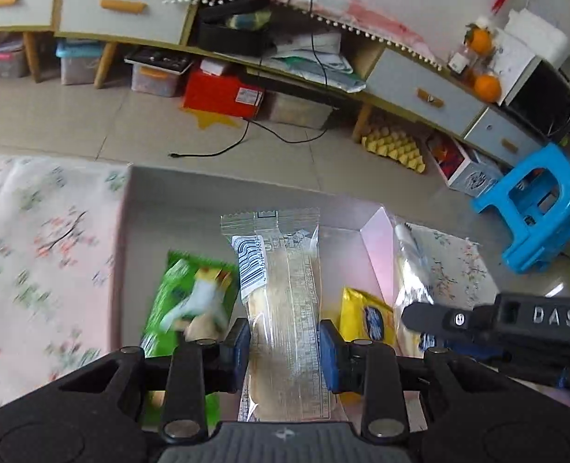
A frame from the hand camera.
Prompt: Point to a yellow snack bag. It may not be in the frame, in which case answer "skip".
Response: (x=368, y=317)

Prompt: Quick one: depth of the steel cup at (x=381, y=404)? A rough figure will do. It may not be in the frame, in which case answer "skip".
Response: skip

Prompt: the depth at the green snack bag? A rough figure will do. It may not be in the frame, in which case answer "skip".
Response: It's 19 cm away.

Prompt: Could you figure out which of point (x=513, y=55) and point (x=34, y=344) is farther away?
Response: That's point (x=513, y=55).

Prompt: Along the camera's optical axis, how much farther is the long low cabinet at (x=119, y=11) than point (x=419, y=279)? A rough figure will do. It may not be in the frame, in which case answer "skip".
Response: It's 49 cm farther away.

